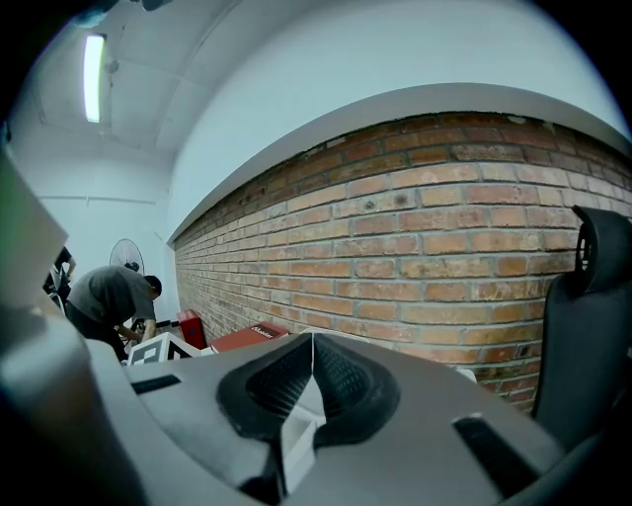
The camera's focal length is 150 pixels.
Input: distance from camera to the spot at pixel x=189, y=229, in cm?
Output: 127.7 cm or so.
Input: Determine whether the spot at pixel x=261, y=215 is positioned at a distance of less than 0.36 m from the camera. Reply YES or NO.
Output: NO.
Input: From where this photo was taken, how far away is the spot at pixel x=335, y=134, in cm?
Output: The spot at pixel x=335, y=134 sits about 37.0 cm away.
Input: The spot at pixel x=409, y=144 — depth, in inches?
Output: It's 12.3 in away.
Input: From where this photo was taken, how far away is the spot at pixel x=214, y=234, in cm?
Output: Looks like 88.1 cm.
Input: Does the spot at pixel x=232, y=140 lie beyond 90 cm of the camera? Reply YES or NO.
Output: NO.
